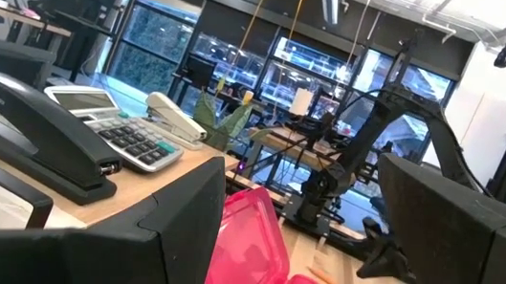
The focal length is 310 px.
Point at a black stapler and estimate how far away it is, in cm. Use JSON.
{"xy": [56, 150], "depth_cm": 24.8}
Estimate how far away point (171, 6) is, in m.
3.980
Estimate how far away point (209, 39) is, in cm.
397.5
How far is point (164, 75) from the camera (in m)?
3.948
